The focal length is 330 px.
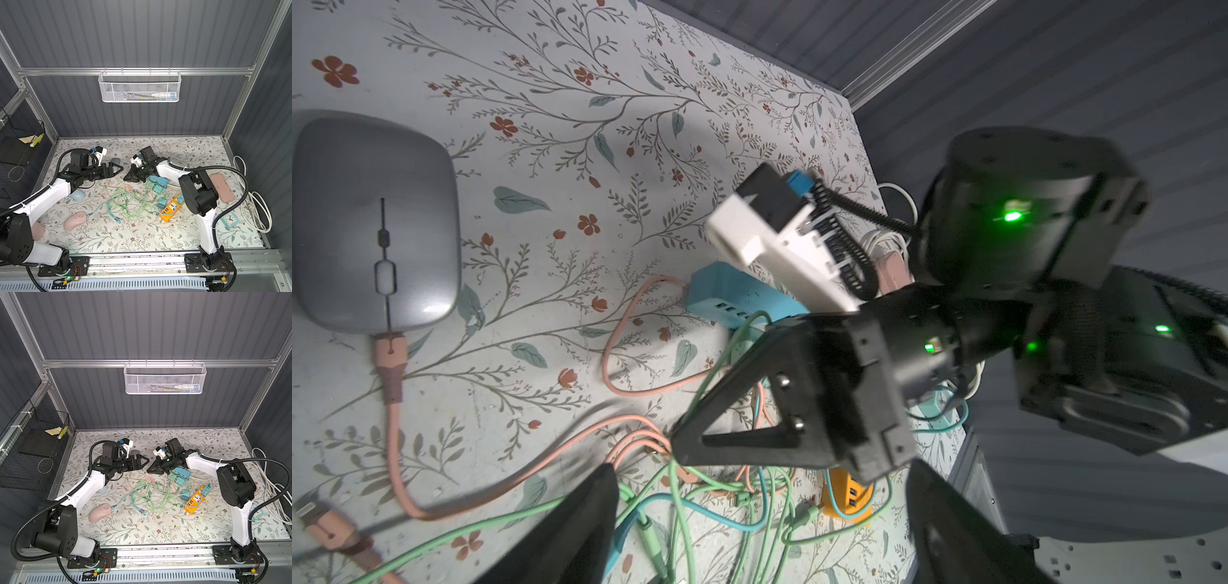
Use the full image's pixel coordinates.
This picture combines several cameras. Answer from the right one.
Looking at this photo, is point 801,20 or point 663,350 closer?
point 663,350

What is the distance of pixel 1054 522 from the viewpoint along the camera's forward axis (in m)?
0.64

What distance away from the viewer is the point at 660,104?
0.34m

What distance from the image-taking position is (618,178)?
0.930 ft

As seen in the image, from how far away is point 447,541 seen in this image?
16.4cm

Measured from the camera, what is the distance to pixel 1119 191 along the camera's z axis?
0.12m

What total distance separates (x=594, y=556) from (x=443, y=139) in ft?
0.83

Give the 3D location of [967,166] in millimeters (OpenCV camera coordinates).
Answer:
(80, -45, 127)

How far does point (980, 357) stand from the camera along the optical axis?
17.5 centimetres

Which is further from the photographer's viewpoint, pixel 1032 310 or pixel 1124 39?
pixel 1124 39

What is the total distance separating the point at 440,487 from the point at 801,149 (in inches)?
20.13

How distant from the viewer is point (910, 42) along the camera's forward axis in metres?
0.64

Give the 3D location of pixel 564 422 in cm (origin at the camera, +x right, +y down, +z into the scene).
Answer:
(-12.6, 7.9, 21.3)

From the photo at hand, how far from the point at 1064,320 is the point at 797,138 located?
44.5 centimetres

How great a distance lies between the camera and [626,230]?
0.907 feet

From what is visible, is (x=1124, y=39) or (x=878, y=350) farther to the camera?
(x=1124, y=39)

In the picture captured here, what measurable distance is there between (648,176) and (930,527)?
31.0 centimetres

